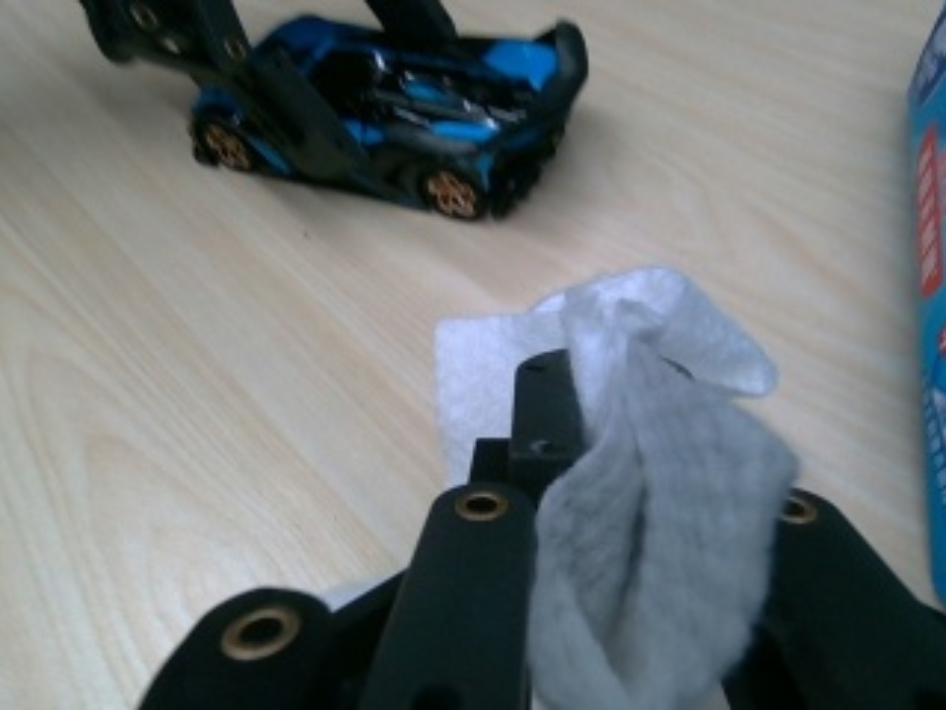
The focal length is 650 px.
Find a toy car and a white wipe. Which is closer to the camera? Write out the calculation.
Toy car: at (403, 110), depth ~ 20.7 cm
White wipe: at (654, 516), depth ~ 7.7 cm
Compare the depths: 7.7 < 20.7
Closer to the camera: white wipe
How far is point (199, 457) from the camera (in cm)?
16.6
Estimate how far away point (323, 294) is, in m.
0.196
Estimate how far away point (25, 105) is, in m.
0.273
